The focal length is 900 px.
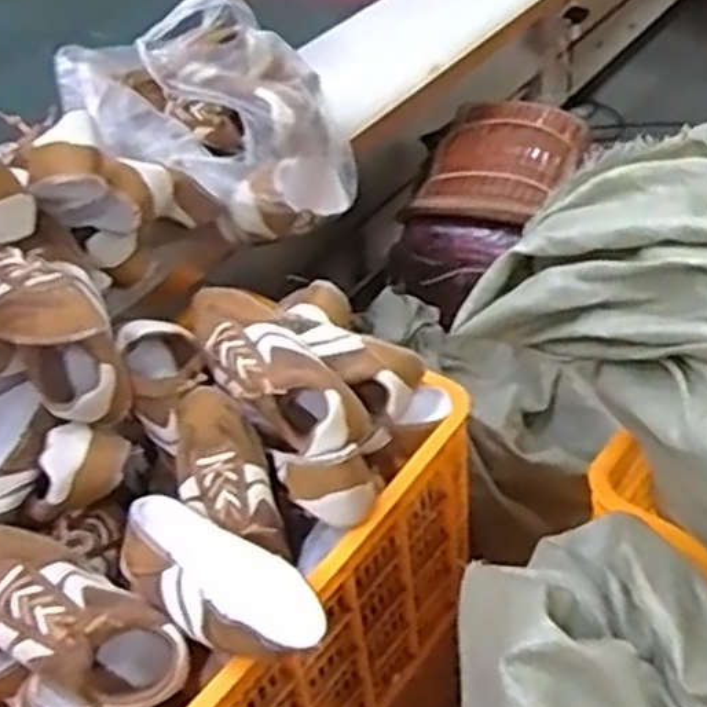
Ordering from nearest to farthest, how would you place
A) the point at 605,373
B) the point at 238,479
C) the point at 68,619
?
1. the point at 605,373
2. the point at 68,619
3. the point at 238,479

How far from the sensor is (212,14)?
1.17m

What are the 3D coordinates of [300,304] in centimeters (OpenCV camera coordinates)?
(-5.8, -5.6, 104.7)

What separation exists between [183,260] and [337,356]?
0.30 m

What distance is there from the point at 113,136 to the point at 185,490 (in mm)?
440

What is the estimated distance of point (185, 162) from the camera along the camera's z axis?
103.2cm

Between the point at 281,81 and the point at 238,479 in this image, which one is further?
the point at 281,81

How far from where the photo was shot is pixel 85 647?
2.667 feet

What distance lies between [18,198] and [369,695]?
706 mm

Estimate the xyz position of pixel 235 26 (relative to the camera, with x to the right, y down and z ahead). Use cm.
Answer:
(-14.8, -42.2, 119.0)

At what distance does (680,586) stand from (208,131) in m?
0.81

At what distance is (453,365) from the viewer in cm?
127.8

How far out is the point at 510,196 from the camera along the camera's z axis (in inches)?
56.78

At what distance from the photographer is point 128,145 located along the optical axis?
3.510 ft

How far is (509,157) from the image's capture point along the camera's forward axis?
153.1cm

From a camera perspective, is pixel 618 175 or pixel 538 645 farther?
pixel 618 175

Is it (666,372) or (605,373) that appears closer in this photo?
(666,372)

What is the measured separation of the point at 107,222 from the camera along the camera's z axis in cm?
101.3

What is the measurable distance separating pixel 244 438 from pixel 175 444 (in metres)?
0.07

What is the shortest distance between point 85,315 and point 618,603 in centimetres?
53.5

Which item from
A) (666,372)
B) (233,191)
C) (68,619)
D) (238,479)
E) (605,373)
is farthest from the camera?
(233,191)

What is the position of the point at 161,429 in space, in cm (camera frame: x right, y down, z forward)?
(-20.0, 8.1, 98.5)

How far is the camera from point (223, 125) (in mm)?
1167
